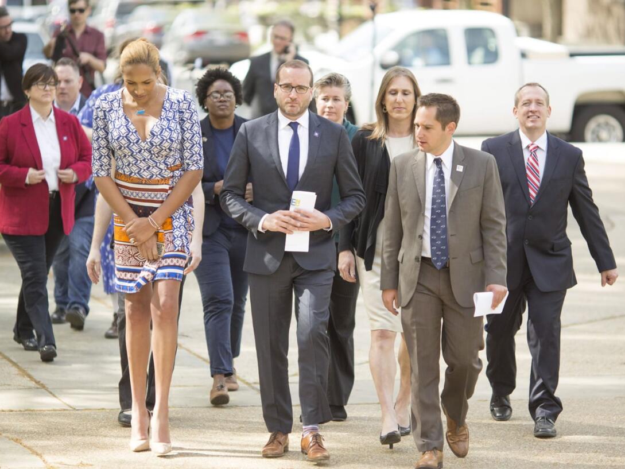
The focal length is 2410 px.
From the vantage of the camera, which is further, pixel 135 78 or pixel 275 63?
pixel 275 63

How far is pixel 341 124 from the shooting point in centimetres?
1442

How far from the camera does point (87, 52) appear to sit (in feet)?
87.0

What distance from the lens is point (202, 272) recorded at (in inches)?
598

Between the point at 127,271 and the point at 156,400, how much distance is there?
2.28 feet

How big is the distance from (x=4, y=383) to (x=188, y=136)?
345 centimetres

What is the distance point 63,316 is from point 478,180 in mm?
7991

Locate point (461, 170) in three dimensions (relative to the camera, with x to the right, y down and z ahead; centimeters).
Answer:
(76, -33, 1228)

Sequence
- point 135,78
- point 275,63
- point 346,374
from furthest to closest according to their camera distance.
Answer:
point 275,63 → point 346,374 → point 135,78

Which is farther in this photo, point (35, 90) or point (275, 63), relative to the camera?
point (275, 63)

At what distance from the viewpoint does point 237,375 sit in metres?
16.6

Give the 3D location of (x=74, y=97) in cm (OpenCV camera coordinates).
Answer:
(-196, -112, 1981)

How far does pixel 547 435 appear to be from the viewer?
13538 millimetres

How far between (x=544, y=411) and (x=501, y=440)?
1.17 feet

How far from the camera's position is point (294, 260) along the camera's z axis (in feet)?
41.7

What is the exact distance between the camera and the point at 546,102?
14.2m

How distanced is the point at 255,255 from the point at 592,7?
48268 mm

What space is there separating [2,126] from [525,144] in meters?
4.53

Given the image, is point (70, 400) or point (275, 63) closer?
point (70, 400)

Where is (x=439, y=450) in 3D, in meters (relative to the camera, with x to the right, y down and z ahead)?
(0.64, 1.09, 12.12)

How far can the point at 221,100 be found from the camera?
50.5 ft

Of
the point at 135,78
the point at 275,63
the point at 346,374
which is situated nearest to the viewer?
the point at 135,78

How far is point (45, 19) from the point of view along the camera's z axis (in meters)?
71.8
